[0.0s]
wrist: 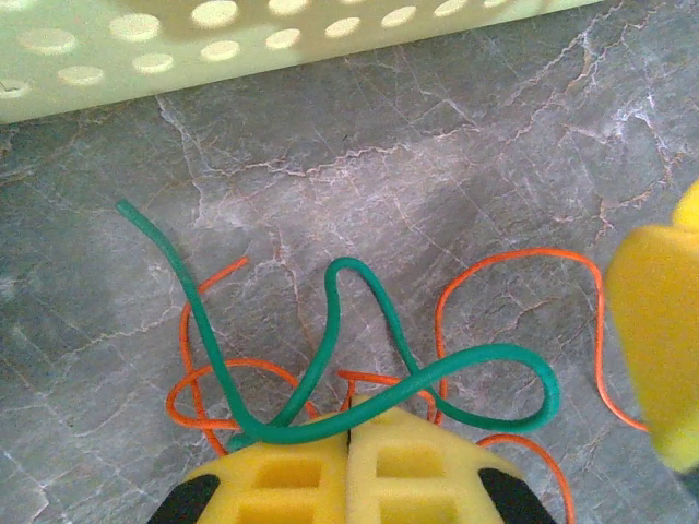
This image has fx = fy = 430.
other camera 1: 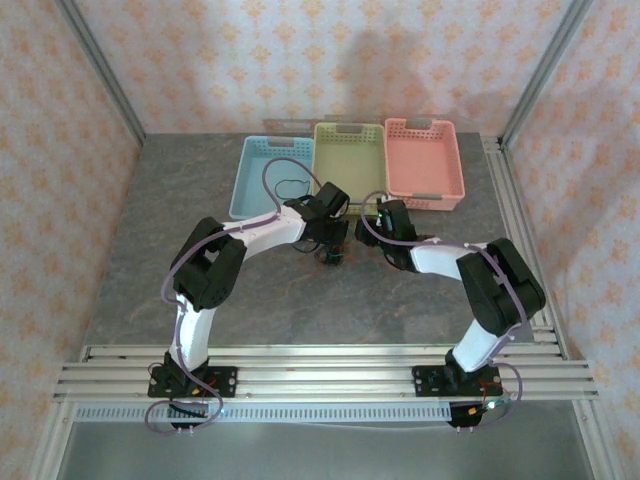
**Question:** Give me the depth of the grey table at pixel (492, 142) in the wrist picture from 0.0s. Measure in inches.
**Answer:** 5.4

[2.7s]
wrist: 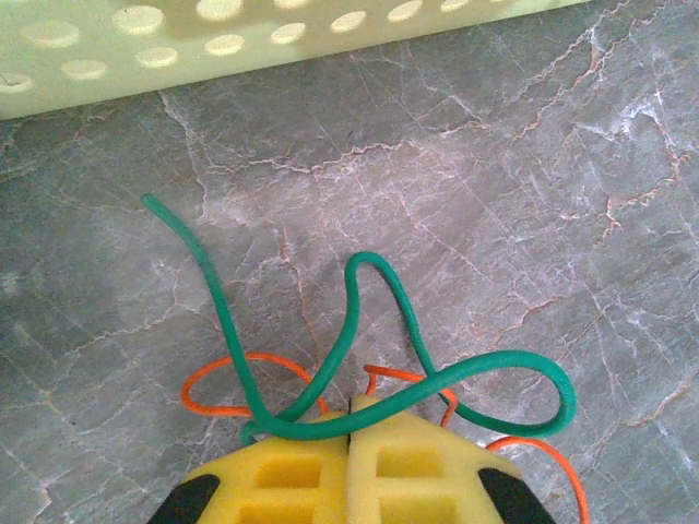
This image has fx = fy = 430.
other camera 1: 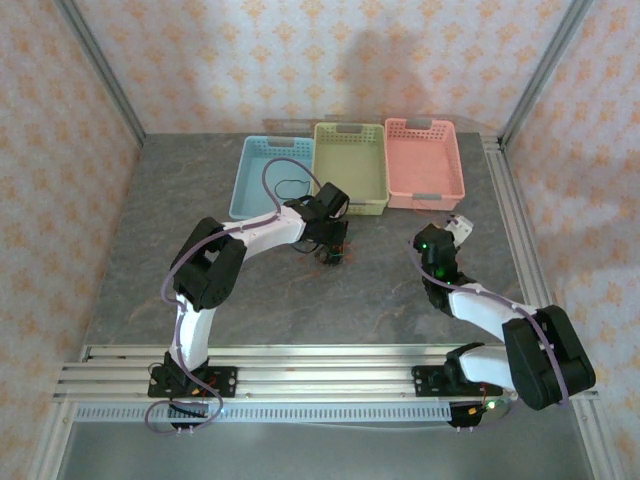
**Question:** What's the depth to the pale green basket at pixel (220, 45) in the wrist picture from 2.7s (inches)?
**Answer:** 3.7

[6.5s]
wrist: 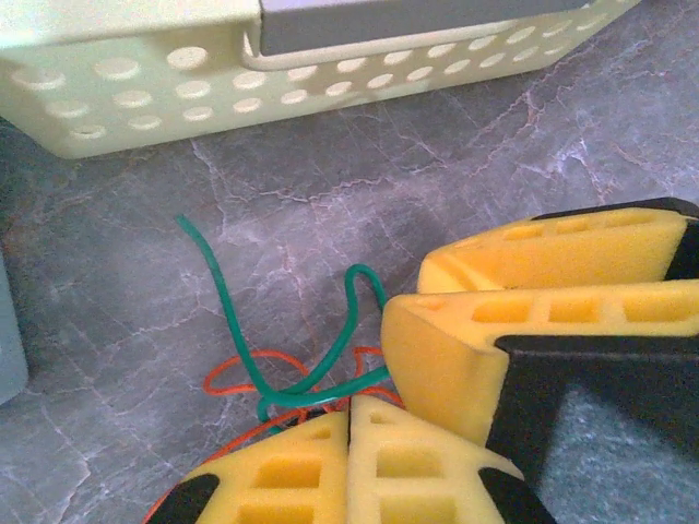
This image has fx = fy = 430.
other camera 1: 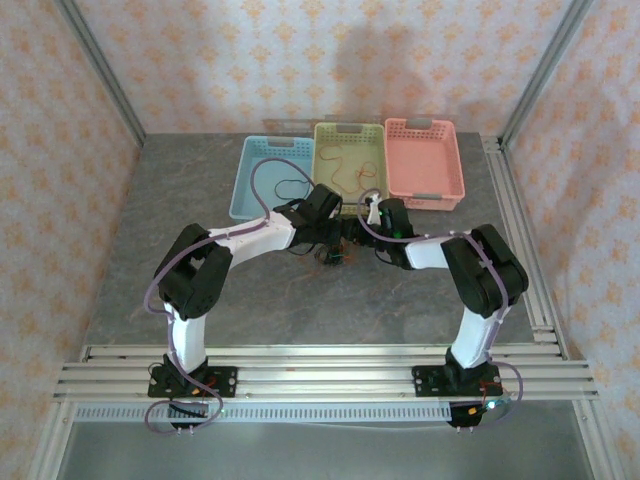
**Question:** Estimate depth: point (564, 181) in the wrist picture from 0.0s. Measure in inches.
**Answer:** 5.6

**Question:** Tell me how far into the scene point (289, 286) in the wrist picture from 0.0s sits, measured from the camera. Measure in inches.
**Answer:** 4.9

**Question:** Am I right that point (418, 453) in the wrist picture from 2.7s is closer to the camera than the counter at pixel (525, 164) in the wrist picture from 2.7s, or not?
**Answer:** yes

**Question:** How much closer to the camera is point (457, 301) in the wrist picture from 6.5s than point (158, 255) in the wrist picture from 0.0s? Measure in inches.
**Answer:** 1.2

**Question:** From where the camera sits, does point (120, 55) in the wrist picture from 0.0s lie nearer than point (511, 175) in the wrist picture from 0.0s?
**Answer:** yes

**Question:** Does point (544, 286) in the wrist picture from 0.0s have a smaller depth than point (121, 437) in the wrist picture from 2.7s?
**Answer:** no

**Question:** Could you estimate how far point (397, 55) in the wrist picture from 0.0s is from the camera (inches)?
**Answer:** 5.1

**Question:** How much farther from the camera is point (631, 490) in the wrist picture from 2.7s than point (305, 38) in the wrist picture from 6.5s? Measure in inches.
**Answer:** 2.6

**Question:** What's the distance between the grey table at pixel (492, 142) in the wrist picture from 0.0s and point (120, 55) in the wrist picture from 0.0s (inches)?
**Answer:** 4.1

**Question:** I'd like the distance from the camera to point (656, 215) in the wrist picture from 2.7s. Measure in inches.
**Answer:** 5.8

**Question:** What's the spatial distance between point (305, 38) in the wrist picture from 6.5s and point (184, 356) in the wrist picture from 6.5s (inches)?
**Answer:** 4.1

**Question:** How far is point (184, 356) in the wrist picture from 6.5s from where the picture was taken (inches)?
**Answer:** 5.5

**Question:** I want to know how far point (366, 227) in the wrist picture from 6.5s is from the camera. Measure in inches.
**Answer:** 6.2

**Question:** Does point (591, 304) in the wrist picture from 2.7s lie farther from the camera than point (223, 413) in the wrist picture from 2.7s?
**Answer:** yes

